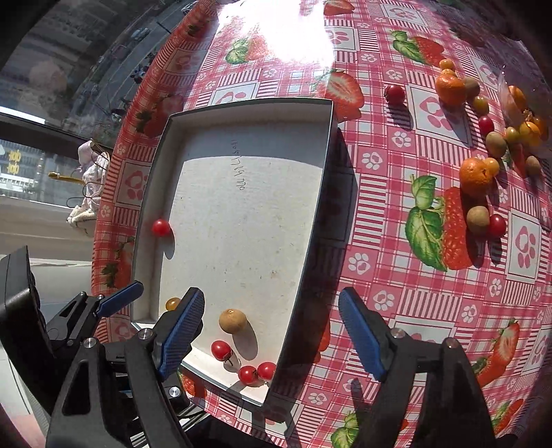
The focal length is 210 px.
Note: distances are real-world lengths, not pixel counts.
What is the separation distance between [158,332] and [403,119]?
252mm

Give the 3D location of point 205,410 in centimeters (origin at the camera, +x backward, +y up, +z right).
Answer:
(-21.0, -24.3, -9.0)

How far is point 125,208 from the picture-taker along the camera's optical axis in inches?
10.20

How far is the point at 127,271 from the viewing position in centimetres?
26.6

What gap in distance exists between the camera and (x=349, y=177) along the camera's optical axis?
6.96 inches

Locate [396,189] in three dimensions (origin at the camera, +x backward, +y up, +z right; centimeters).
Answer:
(-16.0, 4.1, 11.0)

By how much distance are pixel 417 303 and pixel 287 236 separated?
135mm

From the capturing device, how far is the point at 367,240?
168 millimetres

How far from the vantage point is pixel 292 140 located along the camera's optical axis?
19.3cm

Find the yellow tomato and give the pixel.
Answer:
(173,303)

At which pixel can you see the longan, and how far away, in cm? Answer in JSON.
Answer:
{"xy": [233, 321], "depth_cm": 18.2}

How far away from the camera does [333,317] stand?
6.86 inches

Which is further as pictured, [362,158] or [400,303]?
[362,158]

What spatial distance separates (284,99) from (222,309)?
218mm

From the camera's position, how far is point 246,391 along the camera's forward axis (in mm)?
173

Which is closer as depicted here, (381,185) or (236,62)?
(381,185)

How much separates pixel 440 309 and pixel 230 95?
34.0 cm

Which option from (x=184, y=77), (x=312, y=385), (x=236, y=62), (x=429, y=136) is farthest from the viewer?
(x=184, y=77)

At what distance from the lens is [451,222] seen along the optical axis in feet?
0.455
